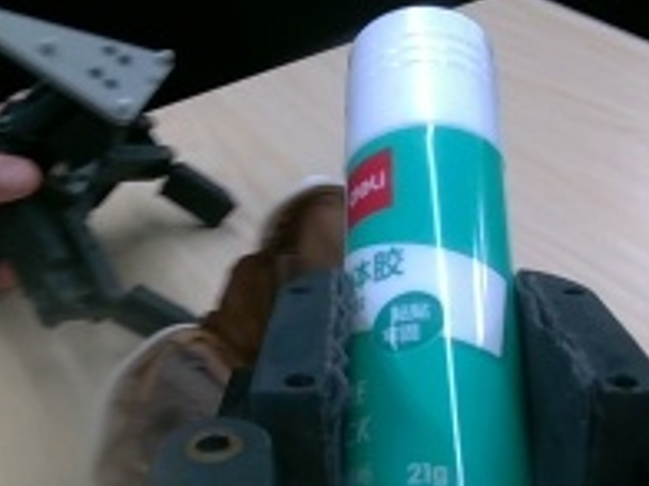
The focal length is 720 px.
[request] Judging from the image, how far is point <216, 451> from point <405, 249> in centimeters?
[reply] Around 4.6 cm.
[request] How much distance separates the camera from point <54, 405> in centimeters?
[reply] Around 33.5 cm.
[request] For the log: distance between point <518, 246> and point <339, 64> in centimeters?
[reply] Around 25.9 cm.
[request] Is point <405, 163> nearer the camera than point <518, 246>, or is it the reverse?
[reply] Point <405, 163>.
[request] Estimate the distance that separates point <405, 163> and point <246, 200>. [centimeters]
[reply] Around 33.8 cm.
[request] Assess if point <216, 451> is at a larger distance from the camera than point <246, 200>.
[reply] No.
[request] Okay, point <405, 249> versus point <339, 64>: which one's closer to the camera?
[reply] Point <405, 249>.
